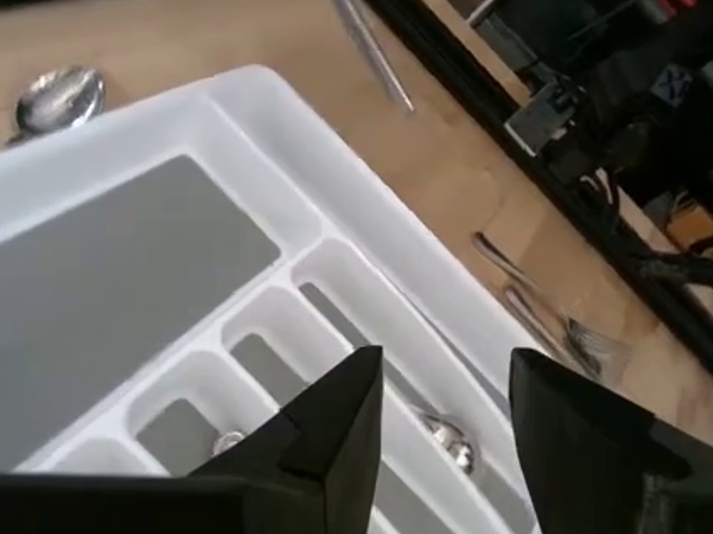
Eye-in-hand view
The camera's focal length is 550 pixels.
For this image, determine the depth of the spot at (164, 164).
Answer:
Approximately 361 mm
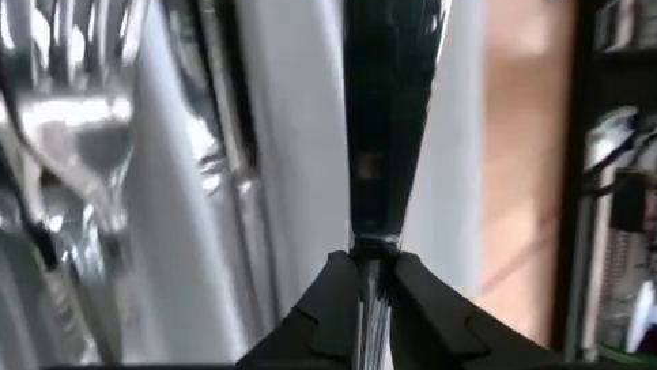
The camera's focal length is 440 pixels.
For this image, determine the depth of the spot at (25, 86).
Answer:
Approximately 97 mm
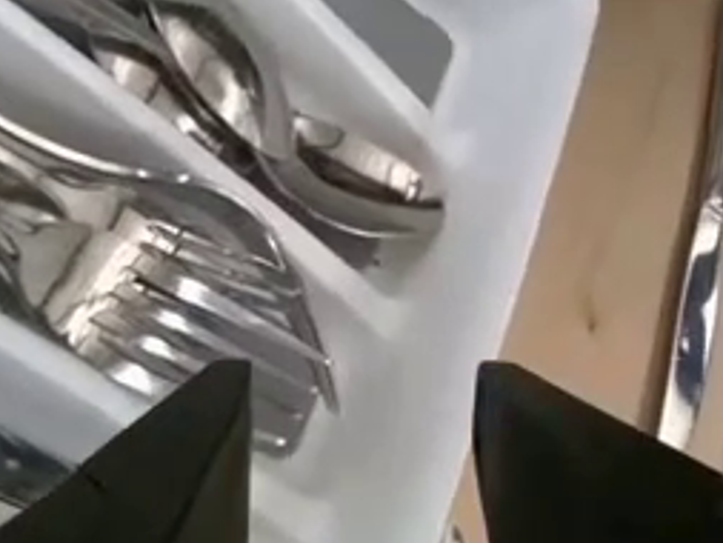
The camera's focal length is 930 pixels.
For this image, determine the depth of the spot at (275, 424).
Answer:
Approximately 238 mm
